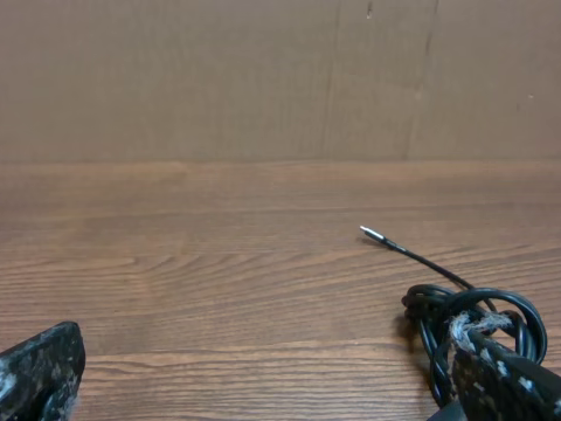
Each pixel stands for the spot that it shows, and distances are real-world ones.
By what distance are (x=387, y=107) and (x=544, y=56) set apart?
0.25 meters

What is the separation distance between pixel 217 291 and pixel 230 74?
1.126ft

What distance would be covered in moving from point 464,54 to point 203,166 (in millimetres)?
435

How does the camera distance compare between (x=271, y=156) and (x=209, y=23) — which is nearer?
(x=209, y=23)

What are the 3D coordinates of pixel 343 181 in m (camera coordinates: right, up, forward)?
(0.092, 0.042, 0.563)

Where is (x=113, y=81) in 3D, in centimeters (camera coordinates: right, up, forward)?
(-24.0, 18.6, 54.1)

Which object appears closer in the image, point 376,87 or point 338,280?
point 338,280

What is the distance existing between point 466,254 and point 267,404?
0.28m

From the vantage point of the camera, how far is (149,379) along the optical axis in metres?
0.27

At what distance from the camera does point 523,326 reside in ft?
0.81

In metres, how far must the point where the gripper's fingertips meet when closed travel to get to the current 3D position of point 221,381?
0.20

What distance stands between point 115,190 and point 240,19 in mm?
291

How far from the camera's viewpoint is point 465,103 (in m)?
0.62

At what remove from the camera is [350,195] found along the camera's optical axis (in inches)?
20.75

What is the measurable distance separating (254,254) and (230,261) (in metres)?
0.03

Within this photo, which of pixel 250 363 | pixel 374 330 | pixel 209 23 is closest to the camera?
pixel 250 363

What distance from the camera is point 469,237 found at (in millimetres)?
448

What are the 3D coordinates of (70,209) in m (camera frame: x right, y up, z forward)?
(-0.260, 0.001, 0.464)

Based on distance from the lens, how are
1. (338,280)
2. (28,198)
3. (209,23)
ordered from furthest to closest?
(209,23) → (28,198) → (338,280)

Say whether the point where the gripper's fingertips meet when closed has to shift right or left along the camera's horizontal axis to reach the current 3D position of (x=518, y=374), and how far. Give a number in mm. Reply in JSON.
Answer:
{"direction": "right", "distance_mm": 49}

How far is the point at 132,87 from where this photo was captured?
548 mm

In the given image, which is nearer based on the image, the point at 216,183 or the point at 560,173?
the point at 216,183

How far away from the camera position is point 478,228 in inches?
18.27

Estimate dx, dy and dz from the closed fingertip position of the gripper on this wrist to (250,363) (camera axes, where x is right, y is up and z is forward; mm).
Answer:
(-20, -81, 190)

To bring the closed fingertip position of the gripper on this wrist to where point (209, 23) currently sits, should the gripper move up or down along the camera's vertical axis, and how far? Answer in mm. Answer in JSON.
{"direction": "up", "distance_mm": 291}

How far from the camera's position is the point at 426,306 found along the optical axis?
0.957 ft

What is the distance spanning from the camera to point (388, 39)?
55.8 centimetres
